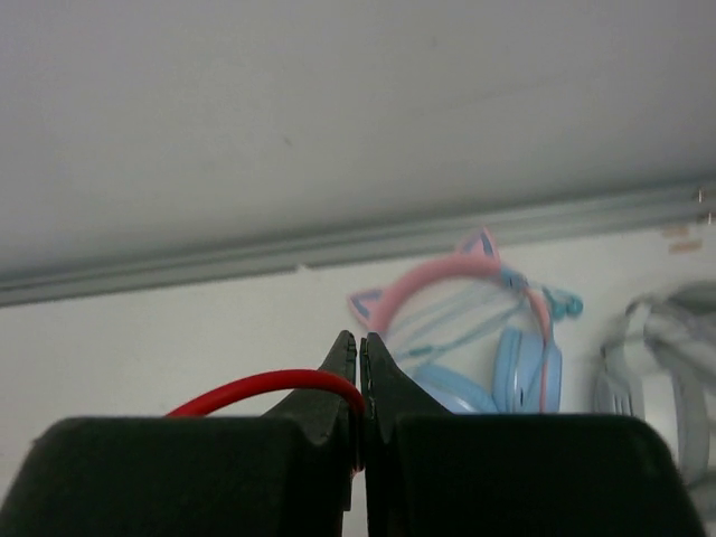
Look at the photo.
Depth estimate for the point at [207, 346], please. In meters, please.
0.536 meters
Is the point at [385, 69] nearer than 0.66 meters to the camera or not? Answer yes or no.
Yes
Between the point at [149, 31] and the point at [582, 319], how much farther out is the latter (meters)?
0.069 meters
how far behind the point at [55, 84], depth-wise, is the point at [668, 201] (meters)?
0.072 meters
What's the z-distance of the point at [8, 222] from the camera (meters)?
0.607 meters
